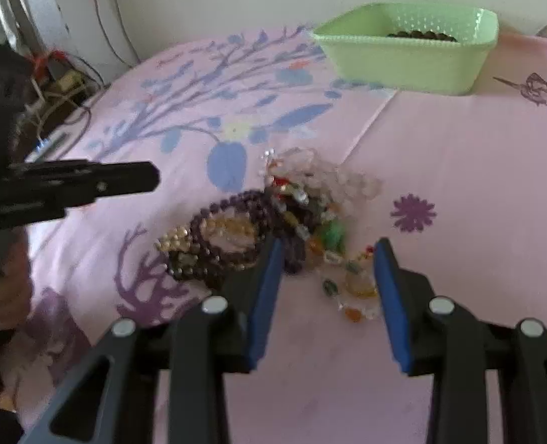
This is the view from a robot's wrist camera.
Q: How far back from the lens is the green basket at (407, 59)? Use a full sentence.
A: By my estimate, the green basket at (407, 59) is 20.5 centimeters from the camera.
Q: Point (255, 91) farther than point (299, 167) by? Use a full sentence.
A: The range offset of point (255, 91) beyond point (299, 167) is 11.1 centimeters.
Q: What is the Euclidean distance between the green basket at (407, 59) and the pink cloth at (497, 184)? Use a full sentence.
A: The distance from the green basket at (407, 59) to the pink cloth at (497, 184) is 12.8 centimeters.
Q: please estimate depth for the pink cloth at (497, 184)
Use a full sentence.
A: The pink cloth at (497, 184) sits 14.7 centimeters from the camera.
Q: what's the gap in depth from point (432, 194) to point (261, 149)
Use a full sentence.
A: The depth offset of point (261, 149) relative to point (432, 194) is 7.8 centimeters.
